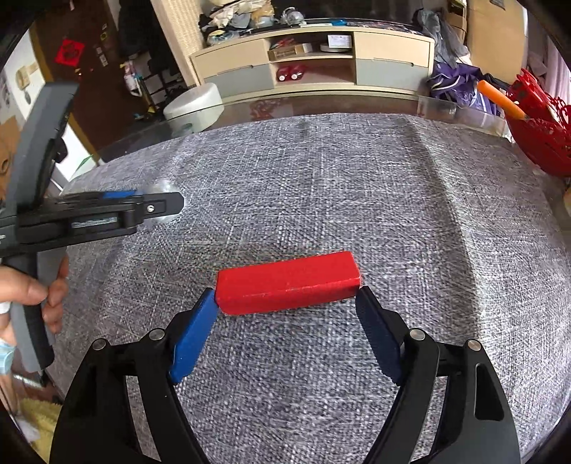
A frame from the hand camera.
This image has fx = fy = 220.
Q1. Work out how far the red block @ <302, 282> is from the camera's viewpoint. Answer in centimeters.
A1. 11.0cm from the camera.

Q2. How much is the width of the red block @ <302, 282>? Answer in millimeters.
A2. About 26mm.

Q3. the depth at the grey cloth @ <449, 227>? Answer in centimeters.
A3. About 13.5cm from the camera.

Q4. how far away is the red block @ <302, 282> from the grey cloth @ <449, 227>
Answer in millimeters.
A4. I get 124mm.

